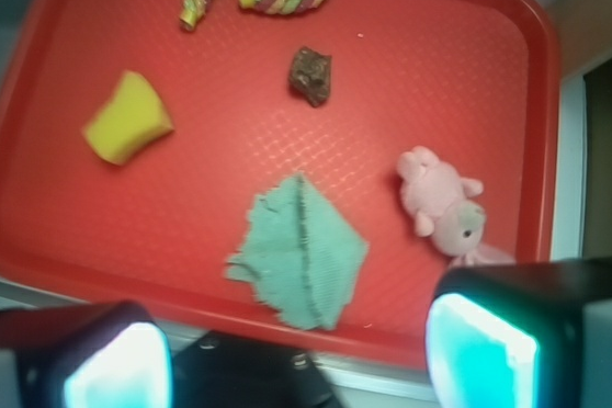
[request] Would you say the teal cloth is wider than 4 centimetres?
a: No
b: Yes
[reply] b: Yes
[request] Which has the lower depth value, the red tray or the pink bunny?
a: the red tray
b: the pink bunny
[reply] b: the pink bunny
